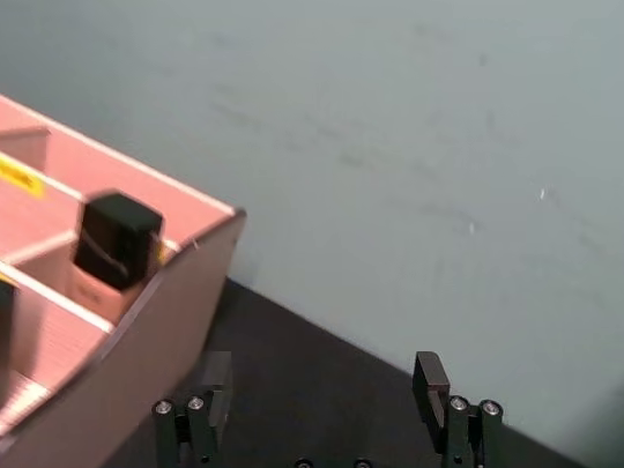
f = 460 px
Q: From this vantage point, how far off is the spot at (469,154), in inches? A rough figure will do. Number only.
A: 15
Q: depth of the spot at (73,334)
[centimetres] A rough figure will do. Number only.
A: 22
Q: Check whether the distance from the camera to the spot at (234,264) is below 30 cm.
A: No.
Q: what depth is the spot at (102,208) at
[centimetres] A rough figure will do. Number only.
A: 23
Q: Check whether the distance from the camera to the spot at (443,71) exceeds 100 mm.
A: Yes.
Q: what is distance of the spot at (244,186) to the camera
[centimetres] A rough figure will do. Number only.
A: 46
